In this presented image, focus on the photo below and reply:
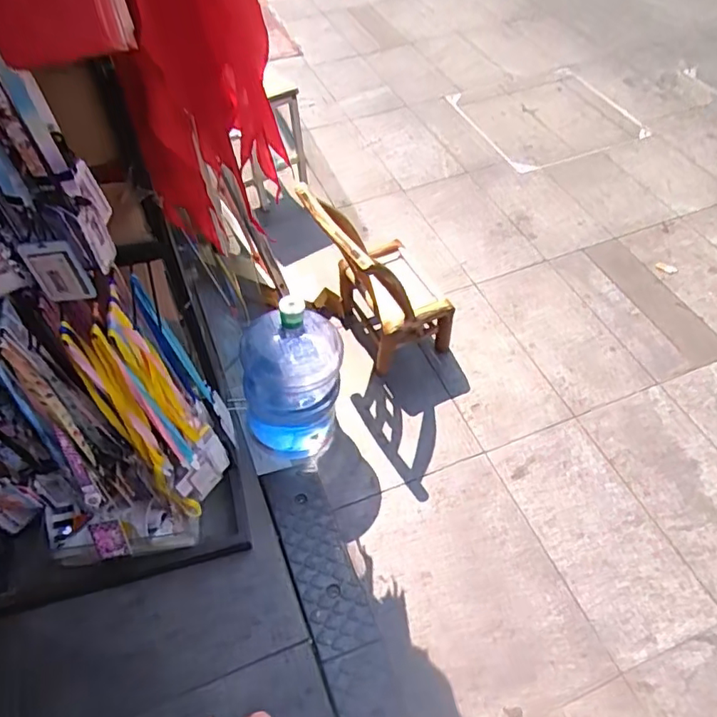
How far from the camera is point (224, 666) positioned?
1.223 metres

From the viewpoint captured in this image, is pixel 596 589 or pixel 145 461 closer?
pixel 145 461

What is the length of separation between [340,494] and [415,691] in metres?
0.483

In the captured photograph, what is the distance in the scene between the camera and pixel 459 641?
130.0 cm

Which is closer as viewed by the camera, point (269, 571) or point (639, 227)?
point (269, 571)

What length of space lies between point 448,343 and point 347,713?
1.057 m

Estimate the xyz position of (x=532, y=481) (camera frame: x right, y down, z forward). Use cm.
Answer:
(46.8, 33.1, 153.5)

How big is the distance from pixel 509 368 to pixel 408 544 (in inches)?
26.60

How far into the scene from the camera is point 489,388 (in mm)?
1758

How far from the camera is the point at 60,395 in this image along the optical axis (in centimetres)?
107.0

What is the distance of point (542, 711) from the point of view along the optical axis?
120.9 centimetres

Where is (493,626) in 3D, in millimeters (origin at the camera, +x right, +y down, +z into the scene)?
(312, 620, 1316)

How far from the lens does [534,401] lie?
1.714m

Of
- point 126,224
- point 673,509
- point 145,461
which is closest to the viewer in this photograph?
point 126,224

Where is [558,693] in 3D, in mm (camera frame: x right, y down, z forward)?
(431, 723, 1228)

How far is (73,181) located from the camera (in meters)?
0.809

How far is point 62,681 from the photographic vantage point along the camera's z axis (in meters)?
1.206

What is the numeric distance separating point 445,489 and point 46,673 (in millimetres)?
1000

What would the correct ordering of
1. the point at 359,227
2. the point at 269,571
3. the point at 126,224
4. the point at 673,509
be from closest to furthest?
the point at 126,224 → the point at 269,571 → the point at 673,509 → the point at 359,227

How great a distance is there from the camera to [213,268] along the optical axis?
1.895 m

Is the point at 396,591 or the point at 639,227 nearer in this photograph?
the point at 396,591

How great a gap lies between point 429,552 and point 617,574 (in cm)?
45.6

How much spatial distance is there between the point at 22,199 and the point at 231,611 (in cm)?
95.2
